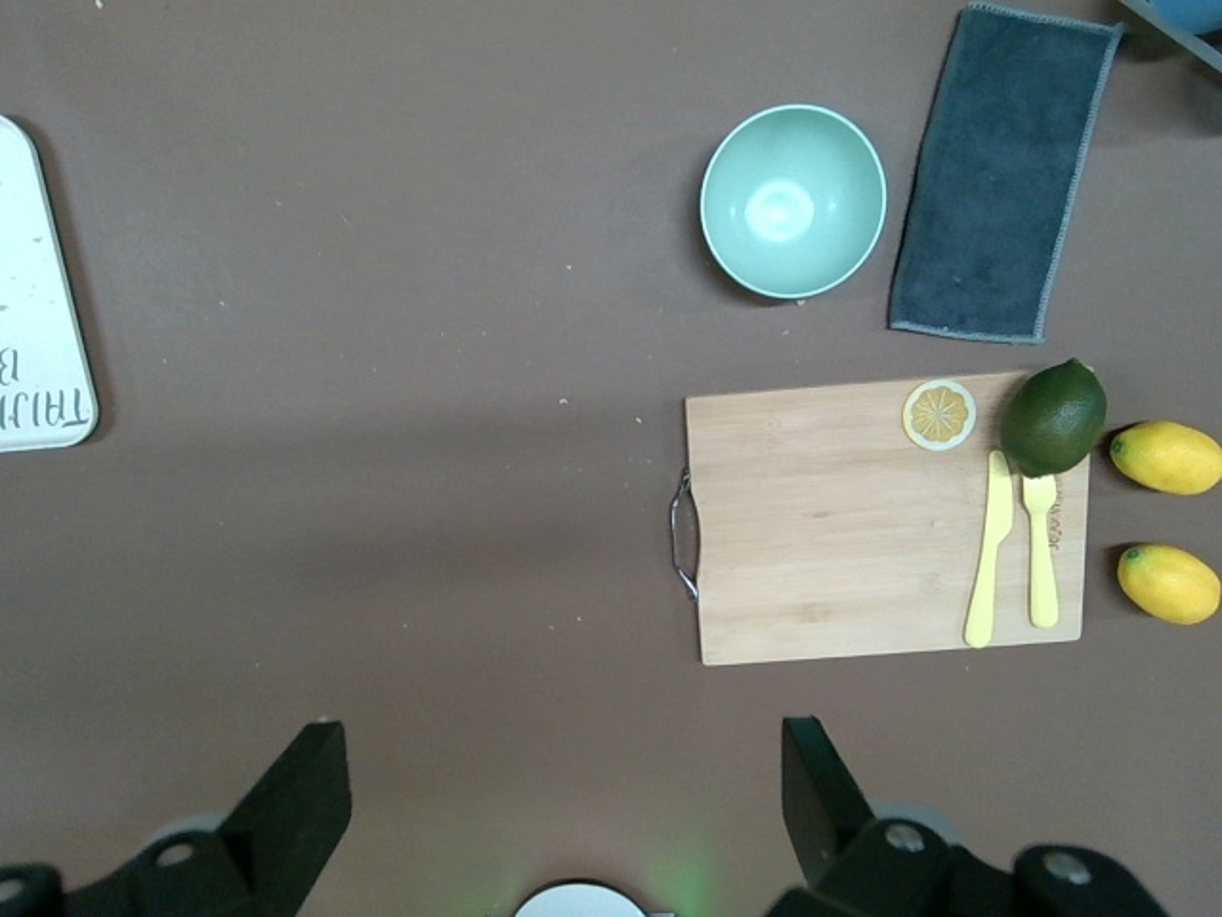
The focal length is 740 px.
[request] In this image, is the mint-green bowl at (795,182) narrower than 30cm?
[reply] Yes
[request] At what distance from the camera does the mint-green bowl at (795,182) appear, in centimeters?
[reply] 56.2cm from the camera.
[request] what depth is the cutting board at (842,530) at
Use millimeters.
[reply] It's about 621mm away.
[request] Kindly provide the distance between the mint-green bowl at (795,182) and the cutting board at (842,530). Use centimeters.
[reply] I get 28.2cm.
